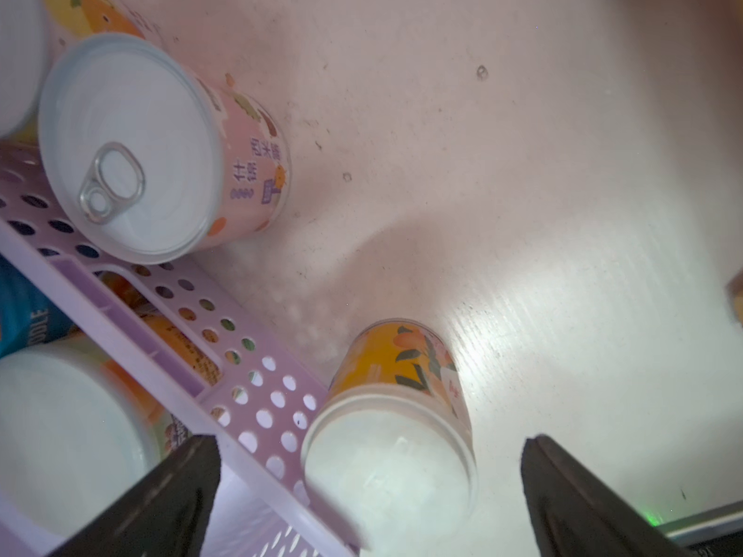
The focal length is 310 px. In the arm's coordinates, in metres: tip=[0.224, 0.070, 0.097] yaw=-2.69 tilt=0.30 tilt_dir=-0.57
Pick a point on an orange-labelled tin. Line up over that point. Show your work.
Orange-labelled tin: at (394, 433)
Going straight down, the gripper lands at: (385, 421)
Offset right in the image ≈ 0.004 m
Offset up in the image ≈ -0.004 m
Image right, in the arm's axes = (cos(yaw), sin(yaw)) = (cos(-2.69), sin(-2.69)) = (-0.900, -0.436)
Image up, in the arm's axes = (-sin(yaw), cos(yaw)) = (0.436, -0.900)
Move = offset right · image right + offset up · image up = 0.004 · (-0.900, -0.436) + (-0.004) · (0.436, -0.900) = (-0.005, 0.002) m
New position = tip + move = (0.224, 0.070) + (-0.005, 0.002) = (0.219, 0.072) m
Length of the move = √((-0.005)² + 0.002²) = 0.005 m
Lined up already (within 0.02 m)? 0.005 < 0.02, so yes
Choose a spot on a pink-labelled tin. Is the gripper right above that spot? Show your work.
Pink-labelled tin: at (136, 150)
Going straight down, the gripper lands at: (385, 421)
Offset right in the image ≈ -0.098 m
Offset up in the image ≈ 0.087 m
Image right, in the arm's axes = (cos(yaw), sin(yaw)) = (cos(-2.69), sin(-2.69)) = (-0.900, -0.436)
Image up, in the arm's axes = (-sin(yaw), cos(yaw)) = (0.436, -0.900)
Move = offset right · image right + offset up · image up = -0.098 · (-0.900, -0.436) + 0.087 · (0.436, -0.900) = (0.126, -0.036) m
New position = tip + move = (0.224, 0.070) + (0.126, -0.036) = (0.350, 0.034) m
Length of the move = √(0.126² + (-0.036)²) = 0.131 m
Lined up (within 0.02 m)? 0.131 ≥ 0.02, so no
